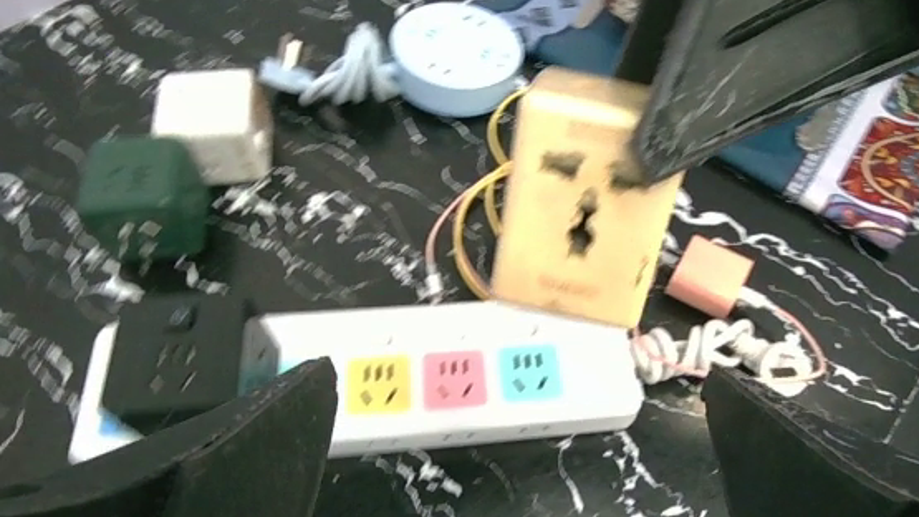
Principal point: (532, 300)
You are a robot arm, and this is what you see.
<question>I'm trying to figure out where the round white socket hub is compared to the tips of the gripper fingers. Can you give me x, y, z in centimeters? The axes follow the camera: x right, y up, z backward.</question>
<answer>(-5.5, 20.7, -34.0)</answer>
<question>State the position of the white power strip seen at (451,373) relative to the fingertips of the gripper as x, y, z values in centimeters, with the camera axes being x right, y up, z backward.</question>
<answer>(-4.3, -2.1, -21.2)</answer>
